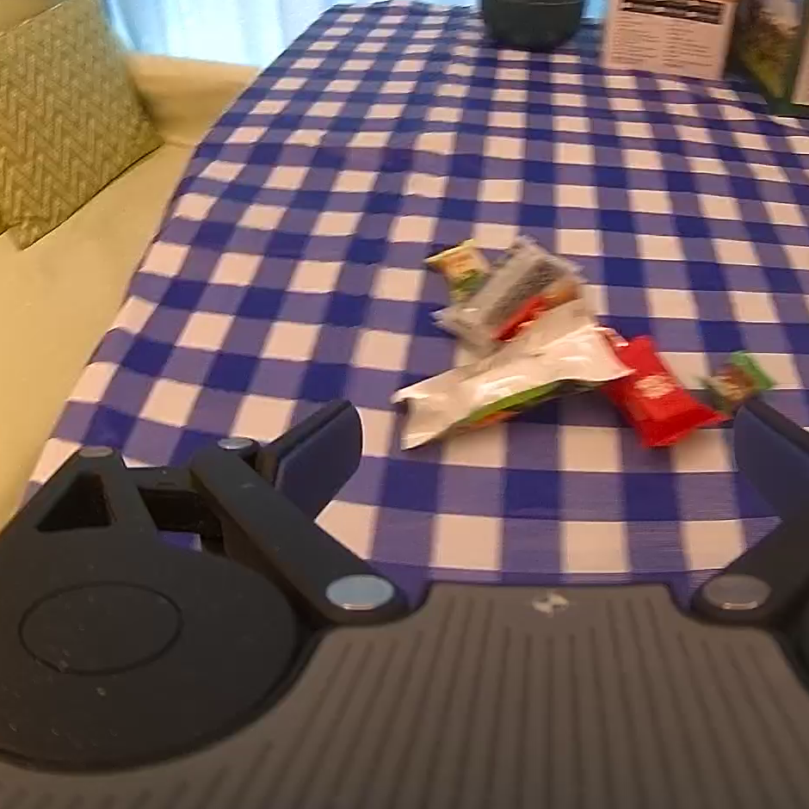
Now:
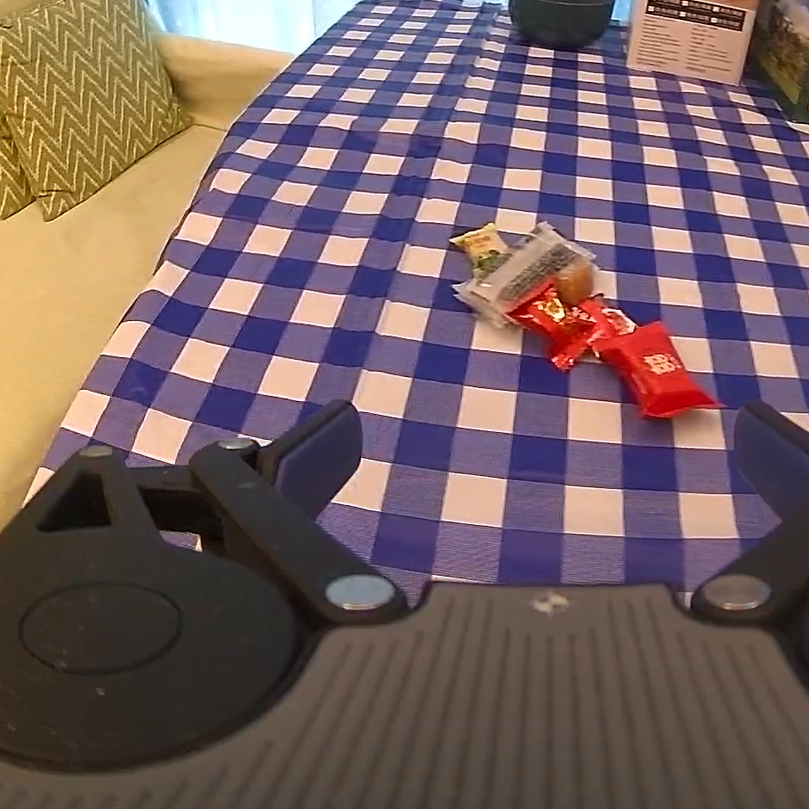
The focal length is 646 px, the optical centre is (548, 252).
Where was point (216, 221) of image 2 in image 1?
[182, 250]
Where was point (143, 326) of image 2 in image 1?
[111, 366]
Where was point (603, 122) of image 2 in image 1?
[582, 126]
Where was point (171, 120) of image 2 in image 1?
[141, 140]
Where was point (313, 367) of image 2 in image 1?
[289, 405]
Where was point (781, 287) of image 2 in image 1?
[776, 292]
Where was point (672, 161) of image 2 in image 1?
[655, 163]
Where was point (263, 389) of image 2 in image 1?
[237, 431]
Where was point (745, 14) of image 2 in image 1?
[723, 6]
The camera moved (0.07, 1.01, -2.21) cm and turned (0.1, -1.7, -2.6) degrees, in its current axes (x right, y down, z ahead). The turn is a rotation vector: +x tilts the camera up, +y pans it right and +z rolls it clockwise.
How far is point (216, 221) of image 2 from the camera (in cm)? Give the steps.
In image 1: (182, 250)
Lens distortion: too large to triangulate
Depth by eye ≈ 41.7 cm
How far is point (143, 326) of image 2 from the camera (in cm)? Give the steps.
In image 1: (111, 366)
Lens distortion: too large to triangulate
Depth by eye ≈ 33.1 cm
